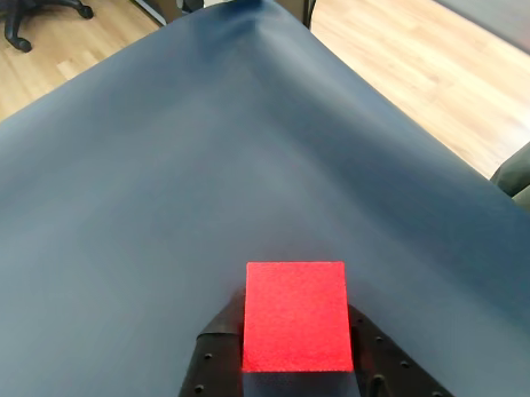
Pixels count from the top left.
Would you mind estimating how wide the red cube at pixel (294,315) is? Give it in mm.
~42 mm
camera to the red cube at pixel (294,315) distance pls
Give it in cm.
~11.3 cm
